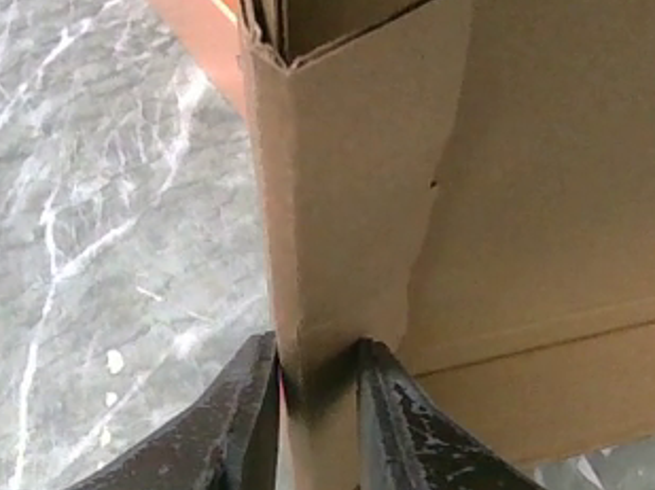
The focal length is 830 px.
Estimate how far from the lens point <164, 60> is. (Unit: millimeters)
roughly 292 millimeters
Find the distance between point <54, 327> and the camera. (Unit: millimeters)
roughly 229 millimeters
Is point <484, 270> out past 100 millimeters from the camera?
yes
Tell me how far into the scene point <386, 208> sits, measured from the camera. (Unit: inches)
roughly 4.8 inches
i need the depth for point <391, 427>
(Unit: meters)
roughly 0.108 meters
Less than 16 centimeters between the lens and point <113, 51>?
no
